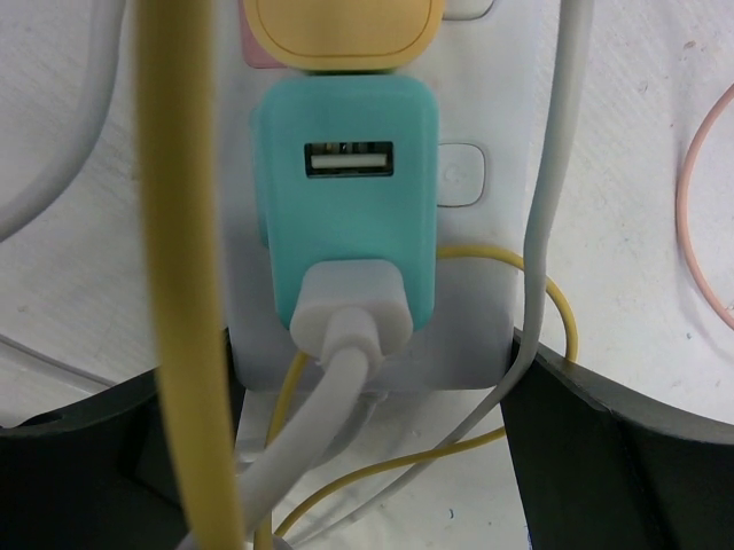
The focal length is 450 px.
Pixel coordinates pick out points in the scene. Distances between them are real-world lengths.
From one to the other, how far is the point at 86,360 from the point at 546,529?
14.0cm

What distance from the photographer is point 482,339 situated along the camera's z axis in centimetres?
12.2

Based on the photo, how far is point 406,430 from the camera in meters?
0.169

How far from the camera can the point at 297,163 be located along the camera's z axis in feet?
0.301

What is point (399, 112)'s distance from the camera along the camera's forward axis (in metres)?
0.089

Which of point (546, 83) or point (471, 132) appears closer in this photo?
point (471, 132)

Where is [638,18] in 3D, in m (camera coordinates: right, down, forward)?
(0.078, -0.079, 0.133)

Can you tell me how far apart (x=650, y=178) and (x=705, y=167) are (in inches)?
0.81

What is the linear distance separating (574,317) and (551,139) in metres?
0.067

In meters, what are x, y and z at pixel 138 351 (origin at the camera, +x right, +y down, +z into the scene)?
(-0.076, 0.022, 0.143)

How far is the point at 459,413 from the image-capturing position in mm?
169

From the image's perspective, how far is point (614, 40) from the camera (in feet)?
0.440

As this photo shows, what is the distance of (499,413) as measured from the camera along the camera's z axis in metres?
0.172

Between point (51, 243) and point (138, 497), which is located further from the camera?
point (51, 243)

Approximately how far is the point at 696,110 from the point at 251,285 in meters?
0.151

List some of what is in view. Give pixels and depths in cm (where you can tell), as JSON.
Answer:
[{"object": "white cable connector", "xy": [345, 315]}, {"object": "teal plug", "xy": [345, 219], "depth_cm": 9.6}]

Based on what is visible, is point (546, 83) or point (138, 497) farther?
point (546, 83)

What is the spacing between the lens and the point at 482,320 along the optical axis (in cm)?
12.0
